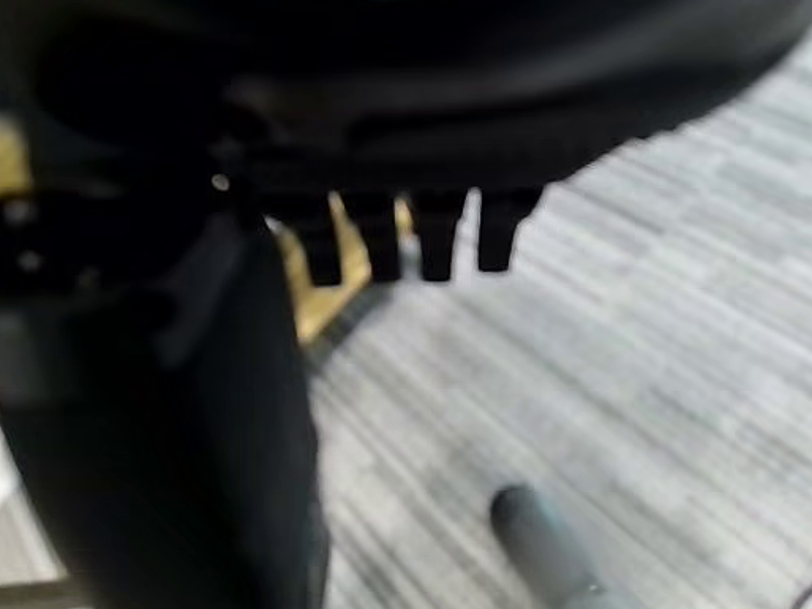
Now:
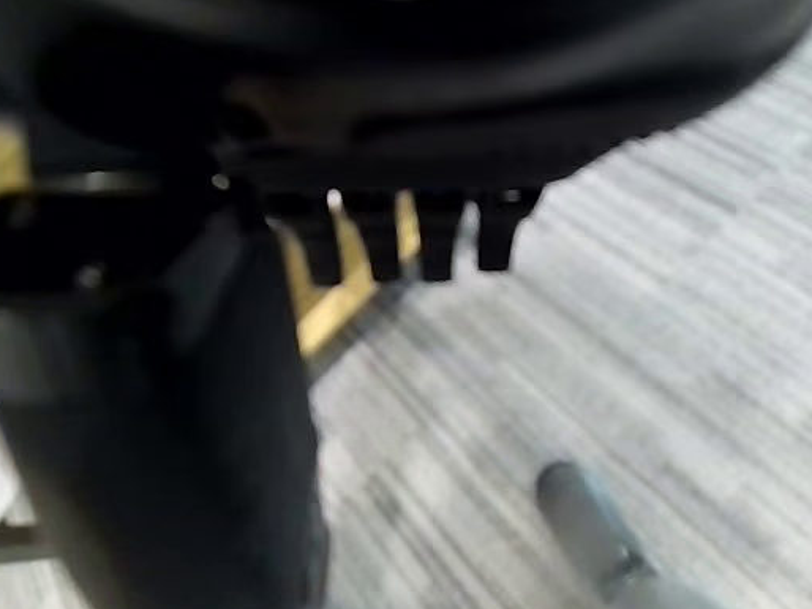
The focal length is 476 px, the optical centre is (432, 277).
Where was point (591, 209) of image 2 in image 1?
[530, 236]
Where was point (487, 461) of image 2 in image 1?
[442, 489]
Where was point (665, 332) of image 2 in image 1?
[606, 352]
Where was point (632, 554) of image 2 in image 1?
[586, 575]
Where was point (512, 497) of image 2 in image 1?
[468, 525]
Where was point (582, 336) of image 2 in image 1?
[528, 359]
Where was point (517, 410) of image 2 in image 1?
[469, 437]
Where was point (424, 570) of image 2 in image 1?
out of view
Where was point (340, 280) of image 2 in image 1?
on the gripper
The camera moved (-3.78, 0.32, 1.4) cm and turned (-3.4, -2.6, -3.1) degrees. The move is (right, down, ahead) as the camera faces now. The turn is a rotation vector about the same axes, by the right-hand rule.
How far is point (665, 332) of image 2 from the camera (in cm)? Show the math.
Same point in image 1: (606, 352)
Lens distortion: small
With the camera's turn undone = (606, 352) rotated by (3.4, 2.6, 3.1) degrees = (626, 334)
Parallax in x = 626 − 665 = -39 px
Pixels from centre = 626 − 432 = 194 px
Depth = (focal length × move right − pixels from centre × move ahead) / parallax = (476 × (-3.78) − 194 × 1.4) / (-39) = (-1799.28 − 271.6) / (-39) = -2070.88 / (-39) = 53.1 cm
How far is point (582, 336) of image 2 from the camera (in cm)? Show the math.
Same point in image 1: (528, 359)
Lens distortion: small
With the camera's turn undone = (528, 359) rotated by (3.4, 2.6, 3.1) degrees = (546, 336)
Parallax in x = 546 − 582 = -36 px
Pixels from centre = 546 − 432 = 114 px
Depth = (focal length × move right − pixels from centre × move ahead) / parallax = (476 × (-3.78) − 114 × 1.4) / (-36) = (-1799.28 − 159.6) / (-36) = -1958.88 / (-36) = 54.4 cm
